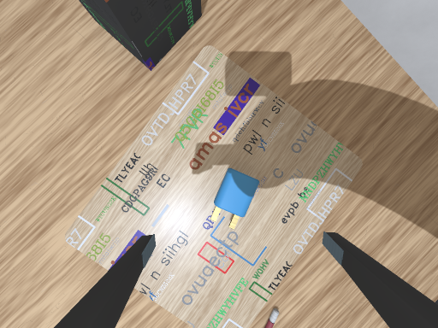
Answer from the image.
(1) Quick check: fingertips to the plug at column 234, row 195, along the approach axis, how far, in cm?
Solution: In the gripper's forward direction, the gap from the tips to the plug at column 234, row 195 measures 7.9 cm.
